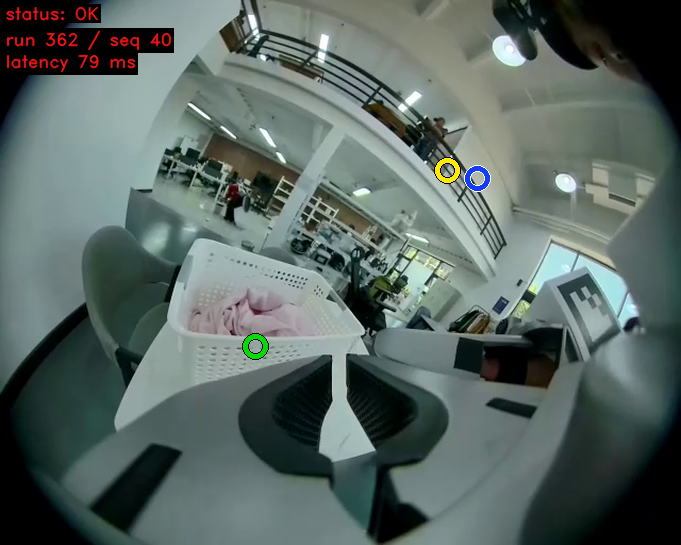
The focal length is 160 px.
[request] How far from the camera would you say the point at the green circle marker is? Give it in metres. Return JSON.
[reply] {"estimate_m": 0.20}
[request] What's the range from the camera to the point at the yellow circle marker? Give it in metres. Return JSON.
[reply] {"estimate_m": 2.65}
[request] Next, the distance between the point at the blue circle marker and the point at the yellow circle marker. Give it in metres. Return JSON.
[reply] {"estimate_m": 1.24}
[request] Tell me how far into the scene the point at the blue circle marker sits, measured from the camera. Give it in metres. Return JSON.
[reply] {"estimate_m": 2.92}
